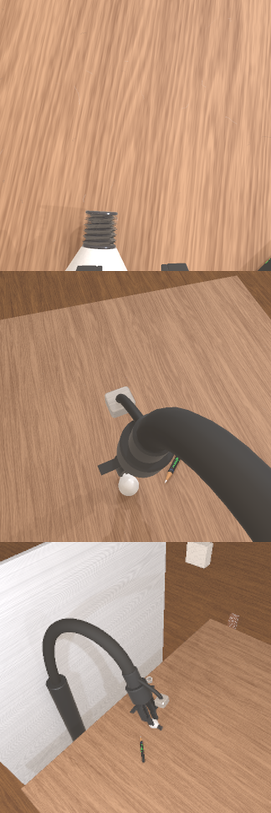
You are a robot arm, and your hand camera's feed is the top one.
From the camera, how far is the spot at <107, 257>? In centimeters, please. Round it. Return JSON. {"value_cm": 15}
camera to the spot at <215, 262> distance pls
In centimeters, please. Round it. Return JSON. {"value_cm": 18}
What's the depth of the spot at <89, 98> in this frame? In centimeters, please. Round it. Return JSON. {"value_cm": 20}
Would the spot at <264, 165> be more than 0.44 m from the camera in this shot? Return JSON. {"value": false}
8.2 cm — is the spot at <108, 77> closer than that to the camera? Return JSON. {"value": false}
